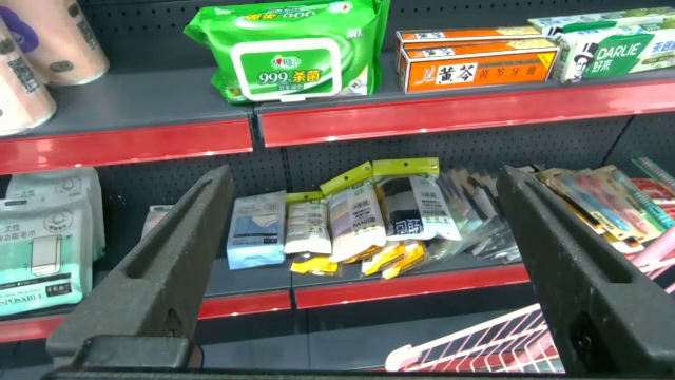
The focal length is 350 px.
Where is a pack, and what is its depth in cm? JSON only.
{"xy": [45, 230], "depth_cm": 71.7}
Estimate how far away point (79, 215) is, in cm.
73.3
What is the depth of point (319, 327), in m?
1.057
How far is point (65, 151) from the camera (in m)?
0.416
